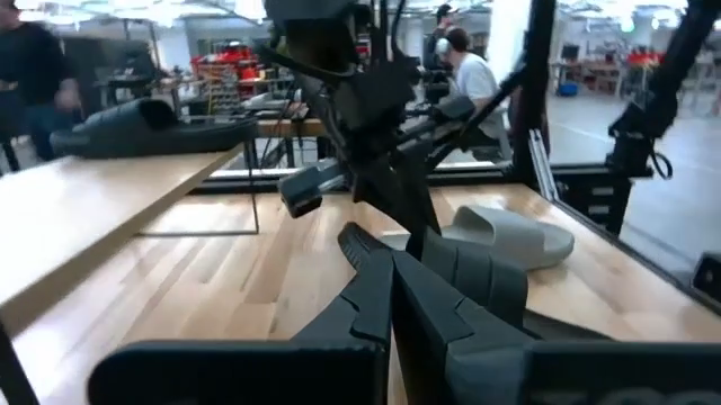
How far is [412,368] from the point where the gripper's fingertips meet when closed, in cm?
3.5

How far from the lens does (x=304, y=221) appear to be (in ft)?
2.034

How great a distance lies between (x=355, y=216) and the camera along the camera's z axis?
62.7 centimetres

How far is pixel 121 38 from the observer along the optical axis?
4.084 m

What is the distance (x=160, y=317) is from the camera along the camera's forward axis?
0.390 meters

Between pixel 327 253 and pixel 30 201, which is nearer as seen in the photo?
pixel 30 201

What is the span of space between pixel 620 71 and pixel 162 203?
547.7cm

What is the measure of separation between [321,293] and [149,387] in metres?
0.401

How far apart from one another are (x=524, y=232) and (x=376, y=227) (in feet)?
0.750

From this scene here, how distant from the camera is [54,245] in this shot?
0.722 ft

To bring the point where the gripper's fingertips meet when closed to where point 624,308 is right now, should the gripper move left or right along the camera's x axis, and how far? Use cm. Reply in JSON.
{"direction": "right", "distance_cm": 26.8}

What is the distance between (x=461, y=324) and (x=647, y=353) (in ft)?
0.100

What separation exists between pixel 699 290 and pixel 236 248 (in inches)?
22.78

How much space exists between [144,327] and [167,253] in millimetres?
169

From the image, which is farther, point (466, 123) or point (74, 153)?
point (74, 153)

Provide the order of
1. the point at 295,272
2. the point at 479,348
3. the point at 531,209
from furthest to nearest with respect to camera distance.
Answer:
1. the point at 531,209
2. the point at 295,272
3. the point at 479,348

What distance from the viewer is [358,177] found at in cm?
30.8

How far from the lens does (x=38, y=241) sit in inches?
8.97

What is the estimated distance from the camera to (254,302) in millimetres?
414

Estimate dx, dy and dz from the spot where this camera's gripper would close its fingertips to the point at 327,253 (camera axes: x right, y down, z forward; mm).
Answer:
(-60, 48, 402)

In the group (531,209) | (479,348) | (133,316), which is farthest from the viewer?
(531,209)

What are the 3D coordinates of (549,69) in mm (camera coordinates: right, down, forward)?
(359, -263, 697)

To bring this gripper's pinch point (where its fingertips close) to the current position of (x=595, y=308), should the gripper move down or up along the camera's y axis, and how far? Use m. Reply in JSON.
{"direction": "down", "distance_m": 0.091}

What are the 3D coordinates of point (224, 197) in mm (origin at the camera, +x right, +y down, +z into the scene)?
(-279, -17, 734)

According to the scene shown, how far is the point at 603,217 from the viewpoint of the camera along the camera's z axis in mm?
810

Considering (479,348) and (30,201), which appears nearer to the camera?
(479,348)

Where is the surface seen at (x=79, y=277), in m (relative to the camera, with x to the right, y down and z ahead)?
(-0.162, 0.041, 0.205)
